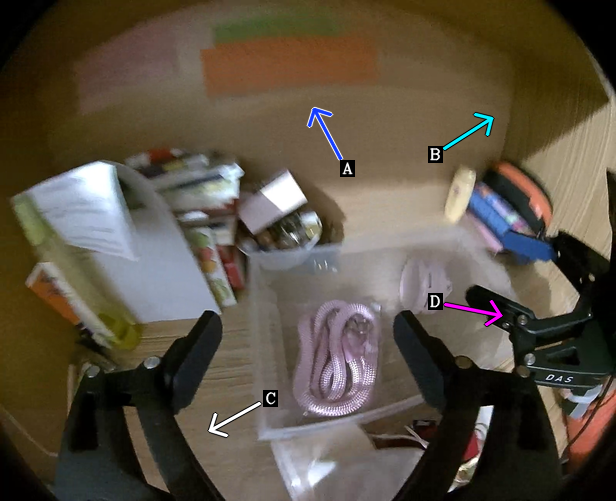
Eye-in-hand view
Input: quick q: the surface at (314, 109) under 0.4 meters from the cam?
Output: Yes.
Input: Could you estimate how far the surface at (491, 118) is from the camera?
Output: 0.283 meters.
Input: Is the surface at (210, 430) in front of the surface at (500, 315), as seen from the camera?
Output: No.
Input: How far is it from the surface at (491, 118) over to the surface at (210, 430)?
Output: 0.606 meters.
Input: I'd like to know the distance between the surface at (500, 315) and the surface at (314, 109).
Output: 0.278 meters.
